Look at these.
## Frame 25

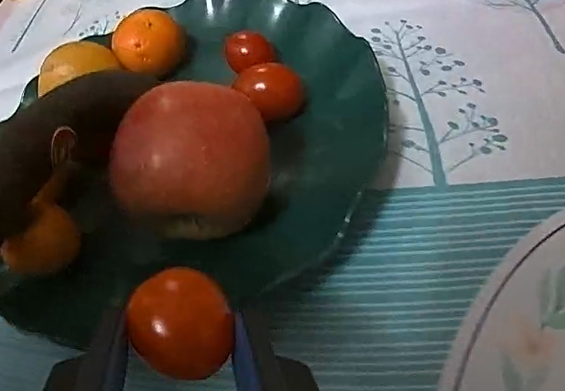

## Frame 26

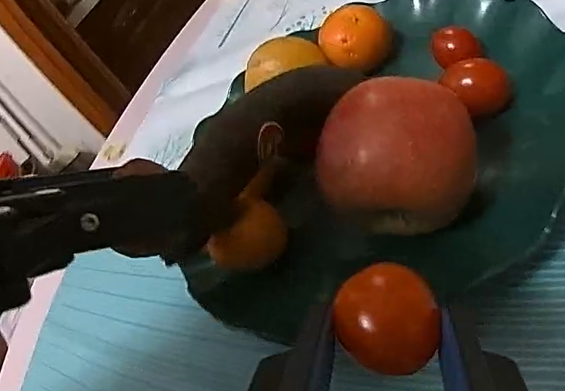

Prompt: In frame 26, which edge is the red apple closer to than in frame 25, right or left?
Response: right

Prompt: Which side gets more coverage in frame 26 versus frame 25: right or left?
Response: left

